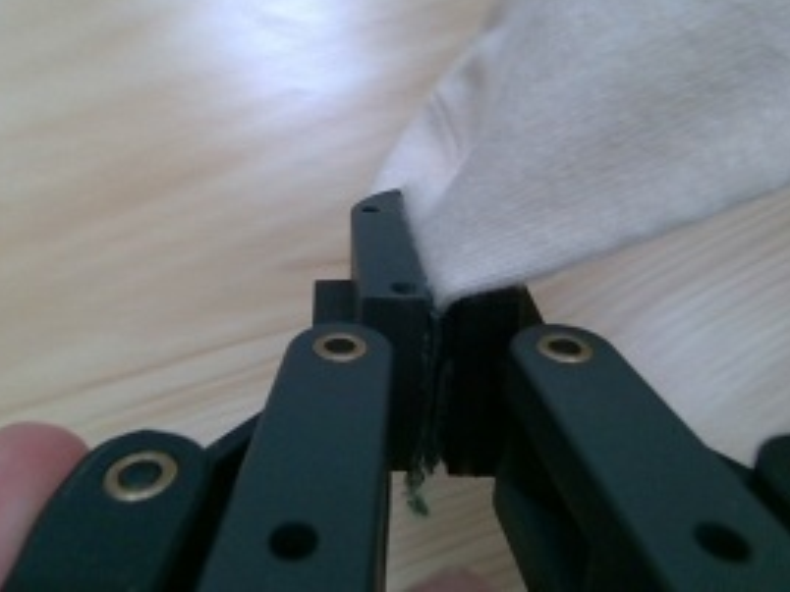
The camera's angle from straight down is 31 degrees.
